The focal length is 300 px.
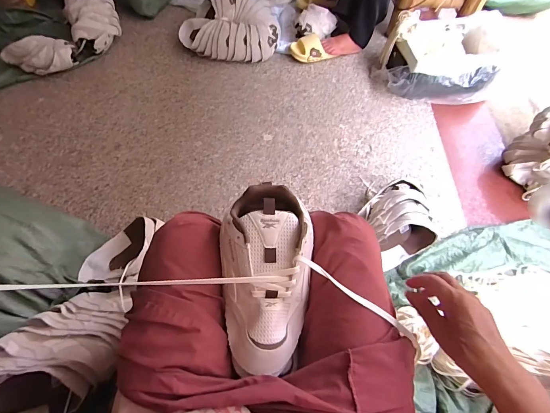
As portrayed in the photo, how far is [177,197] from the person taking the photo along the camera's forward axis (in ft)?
3.17

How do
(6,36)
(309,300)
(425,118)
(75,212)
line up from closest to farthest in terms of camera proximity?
(309,300), (75,212), (425,118), (6,36)

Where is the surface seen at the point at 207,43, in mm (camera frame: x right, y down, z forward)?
(-285, -682, 1237)

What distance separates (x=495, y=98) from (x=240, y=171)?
46.22 inches

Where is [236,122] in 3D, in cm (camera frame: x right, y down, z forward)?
(-14.6, -31.6, 112.9)

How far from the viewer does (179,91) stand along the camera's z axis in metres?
1.20

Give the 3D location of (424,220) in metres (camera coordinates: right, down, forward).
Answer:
(0.395, 0.038, 0.816)

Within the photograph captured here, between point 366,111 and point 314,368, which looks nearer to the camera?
point 314,368

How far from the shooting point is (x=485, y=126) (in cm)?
118.2

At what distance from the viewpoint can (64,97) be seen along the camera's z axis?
1.16 m

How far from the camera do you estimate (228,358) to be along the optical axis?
1.260 feet

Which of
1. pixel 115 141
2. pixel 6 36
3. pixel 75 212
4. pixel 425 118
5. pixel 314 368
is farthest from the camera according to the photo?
pixel 6 36

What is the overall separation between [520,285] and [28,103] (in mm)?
1761

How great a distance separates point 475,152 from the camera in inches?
43.55

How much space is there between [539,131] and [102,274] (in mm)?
1345

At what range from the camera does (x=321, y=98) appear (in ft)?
3.96

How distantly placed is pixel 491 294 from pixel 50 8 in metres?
2.08

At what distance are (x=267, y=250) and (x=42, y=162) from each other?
40.12 inches

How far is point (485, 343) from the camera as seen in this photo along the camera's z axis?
12.94 inches

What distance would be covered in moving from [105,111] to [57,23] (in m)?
0.71

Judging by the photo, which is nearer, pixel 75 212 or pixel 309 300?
pixel 309 300

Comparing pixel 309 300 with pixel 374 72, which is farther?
pixel 374 72

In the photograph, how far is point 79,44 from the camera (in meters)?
1.21
